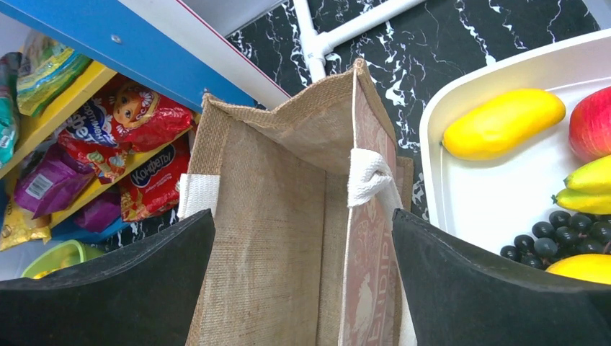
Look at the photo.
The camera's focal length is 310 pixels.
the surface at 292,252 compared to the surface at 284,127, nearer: The surface at 284,127.
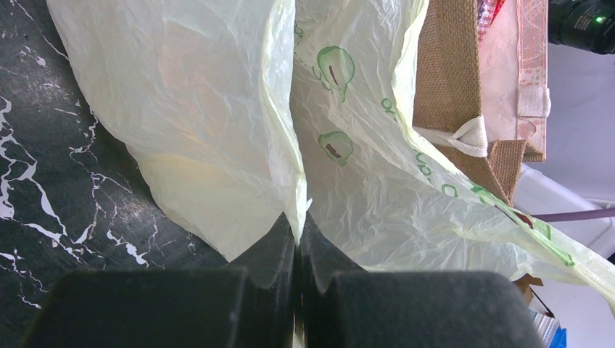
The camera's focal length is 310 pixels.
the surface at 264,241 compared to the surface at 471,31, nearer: The surface at 264,241.
